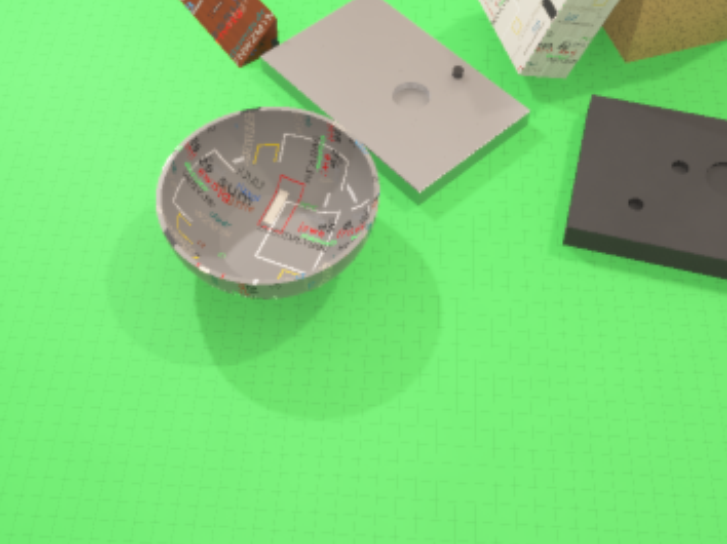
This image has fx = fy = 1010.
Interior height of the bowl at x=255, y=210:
0.056 m
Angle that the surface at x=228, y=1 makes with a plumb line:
48°
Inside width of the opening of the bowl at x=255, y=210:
0.143 m
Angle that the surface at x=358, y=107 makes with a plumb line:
90°
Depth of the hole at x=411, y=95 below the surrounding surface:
0.007 m
